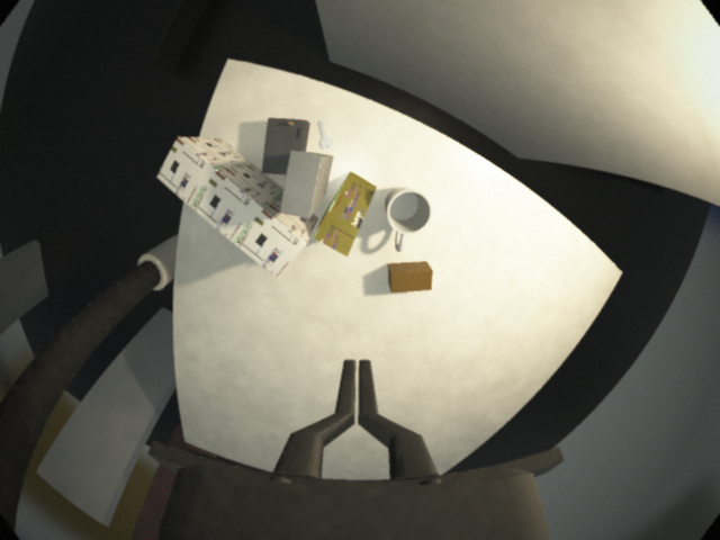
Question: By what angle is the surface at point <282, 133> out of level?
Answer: 0°

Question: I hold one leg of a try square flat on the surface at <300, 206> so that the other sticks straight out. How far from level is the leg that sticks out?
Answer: 90°

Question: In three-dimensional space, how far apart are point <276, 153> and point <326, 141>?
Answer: 9 centimetres

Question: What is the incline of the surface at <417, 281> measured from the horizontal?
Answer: 0°

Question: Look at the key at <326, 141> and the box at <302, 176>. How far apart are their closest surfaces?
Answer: 1 centimetre

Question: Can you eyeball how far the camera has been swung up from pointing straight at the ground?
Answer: 24°

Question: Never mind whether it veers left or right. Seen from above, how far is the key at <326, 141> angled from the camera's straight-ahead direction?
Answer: 19°

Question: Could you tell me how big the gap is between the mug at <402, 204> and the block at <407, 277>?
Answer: 4 centimetres

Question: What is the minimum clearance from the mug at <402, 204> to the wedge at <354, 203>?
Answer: 2 centimetres

